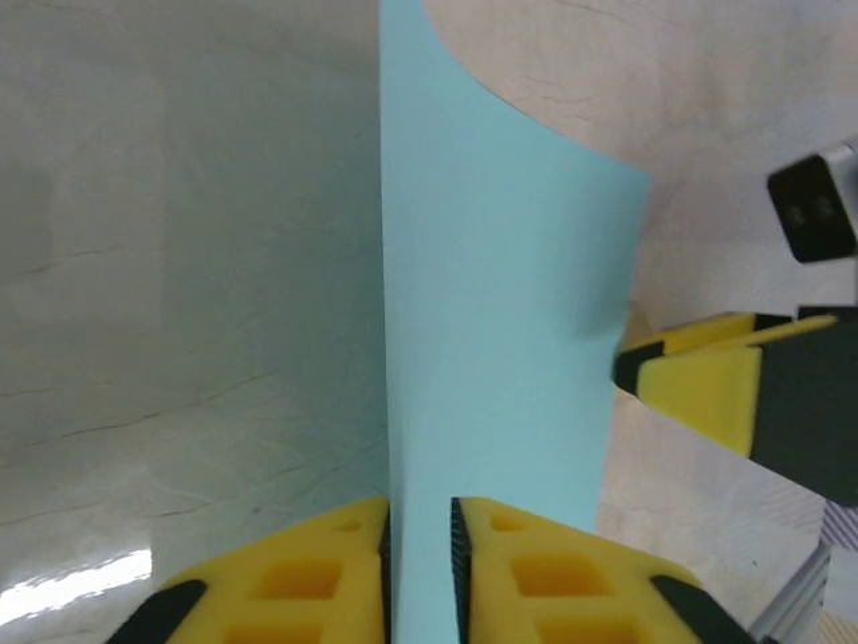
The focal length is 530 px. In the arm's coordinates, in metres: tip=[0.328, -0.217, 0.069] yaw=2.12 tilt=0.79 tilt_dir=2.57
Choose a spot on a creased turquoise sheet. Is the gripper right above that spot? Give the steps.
Creased turquoise sheet: at (514, 222)
Where the gripper would land: (287, 446)
Gap right in the picture ≈ 0.080 m
Gap up in the picture ≈ 0.056 m
Picture right, in the arm's axes = (cos(yaw), sin(yaw)) = (cos(2.12), sin(2.12)) = (-0.522, 0.853)
Picture up, in the arm's axes = (-sin(yaw), cos(yaw)) = (-0.853, -0.522)
Move = gap right × picture right + gap up × picture up = 0.080 × (-0.522, 0.853) + 0.056 × (-0.853, -0.522) = (-0.090, 0.039) m
Target = tip + move = (0.328, -0.217) + (-0.090, 0.039) = (0.238, -0.178) m
Distance to move = √((-0.090)² + 0.039²) = 0.098 m
Lined up (within 0.02 m)? 0.098 ≥ 0.02, so no
